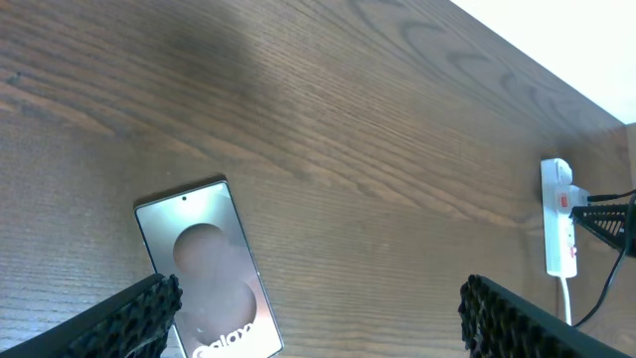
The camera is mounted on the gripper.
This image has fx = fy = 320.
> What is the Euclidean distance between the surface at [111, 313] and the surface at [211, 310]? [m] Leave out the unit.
0.222
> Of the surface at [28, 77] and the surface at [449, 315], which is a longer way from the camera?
surface at [449, 315]
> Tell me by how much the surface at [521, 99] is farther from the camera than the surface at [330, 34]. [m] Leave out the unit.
0.214
